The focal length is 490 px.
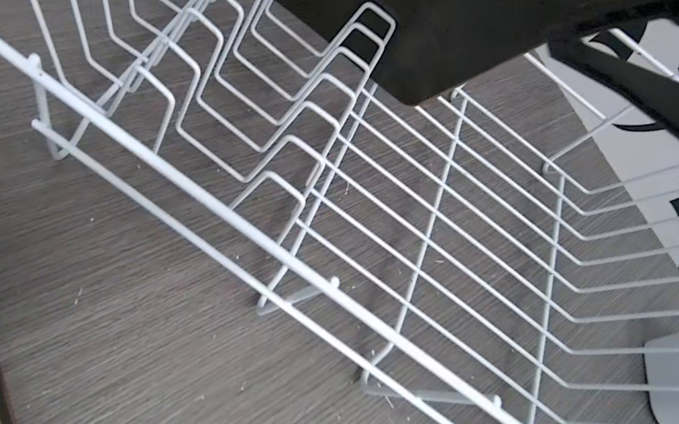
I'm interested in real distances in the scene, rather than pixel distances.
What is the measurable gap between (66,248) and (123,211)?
0.039 meters

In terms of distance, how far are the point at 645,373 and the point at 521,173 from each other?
0.181m

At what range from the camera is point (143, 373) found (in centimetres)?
25.5

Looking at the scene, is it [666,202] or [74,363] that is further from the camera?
[666,202]

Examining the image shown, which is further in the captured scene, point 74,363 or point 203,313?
point 203,313

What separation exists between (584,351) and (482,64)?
0.810ft

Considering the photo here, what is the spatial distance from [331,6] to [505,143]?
0.743ft

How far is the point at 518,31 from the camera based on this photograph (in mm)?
271

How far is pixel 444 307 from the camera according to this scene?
1.248 feet

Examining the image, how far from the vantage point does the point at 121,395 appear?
24.6 centimetres

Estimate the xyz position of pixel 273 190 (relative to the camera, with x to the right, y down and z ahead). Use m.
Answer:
(-0.047, -0.015, 0.338)

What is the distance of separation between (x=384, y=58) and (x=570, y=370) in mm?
266

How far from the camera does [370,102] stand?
1.364ft

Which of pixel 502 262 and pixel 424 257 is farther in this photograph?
pixel 502 262

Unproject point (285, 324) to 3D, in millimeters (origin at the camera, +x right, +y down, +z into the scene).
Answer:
(-36, 65, 310)

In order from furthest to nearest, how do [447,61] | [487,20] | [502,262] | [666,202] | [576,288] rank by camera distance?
1. [666,202]
2. [576,288]
3. [502,262]
4. [447,61]
5. [487,20]

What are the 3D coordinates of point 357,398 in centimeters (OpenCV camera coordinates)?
(0.8, 10.7, 32.0)

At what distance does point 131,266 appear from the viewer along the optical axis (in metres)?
0.270

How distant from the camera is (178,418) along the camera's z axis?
25.8 cm

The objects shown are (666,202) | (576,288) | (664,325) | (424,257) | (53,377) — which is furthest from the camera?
(666,202)

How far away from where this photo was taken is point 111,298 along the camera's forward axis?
0.258 metres

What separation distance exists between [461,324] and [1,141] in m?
0.328

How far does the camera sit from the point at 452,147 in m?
0.443
